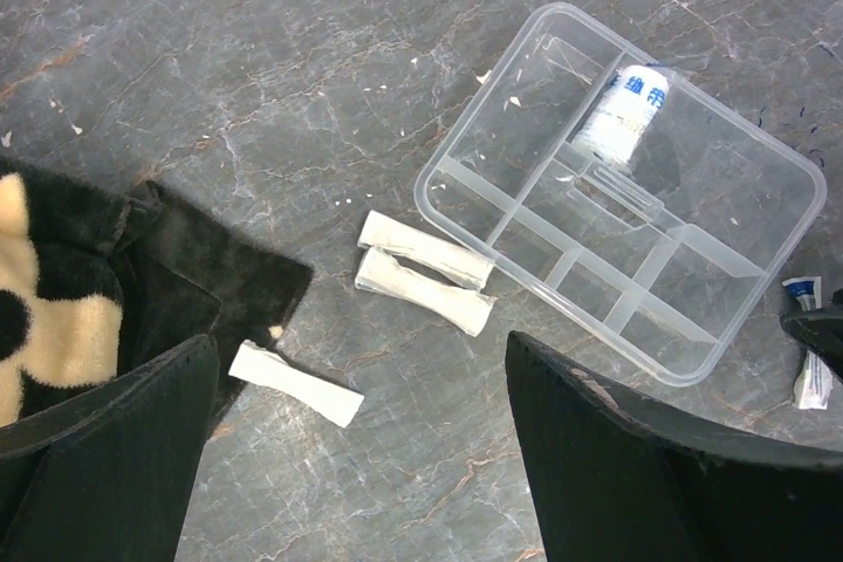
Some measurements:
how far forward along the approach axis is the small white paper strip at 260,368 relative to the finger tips Roughly 76 mm.
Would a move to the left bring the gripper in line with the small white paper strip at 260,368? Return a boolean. True
